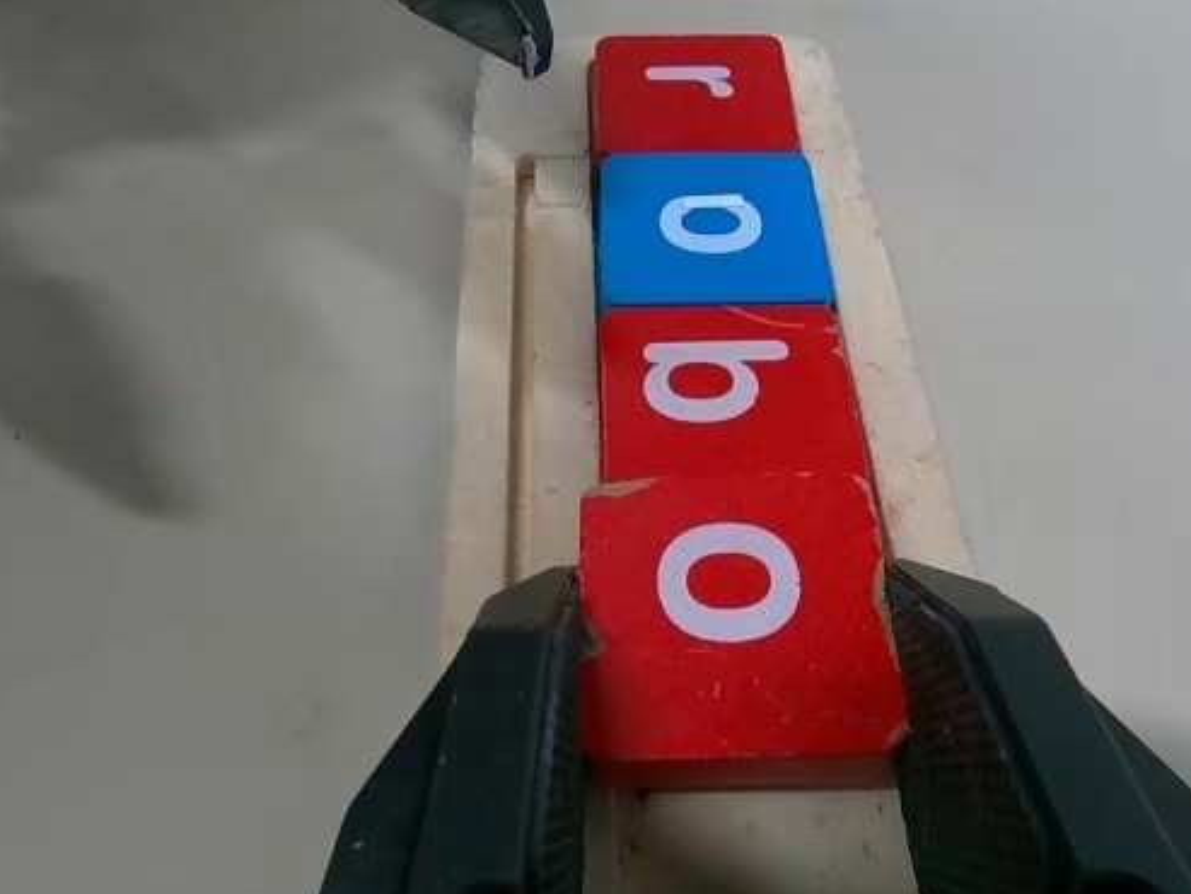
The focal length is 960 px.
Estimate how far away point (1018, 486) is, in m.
0.118
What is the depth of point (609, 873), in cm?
8.6
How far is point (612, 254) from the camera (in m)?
0.127
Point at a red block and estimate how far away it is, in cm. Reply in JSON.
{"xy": [742, 656], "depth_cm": 8.9}
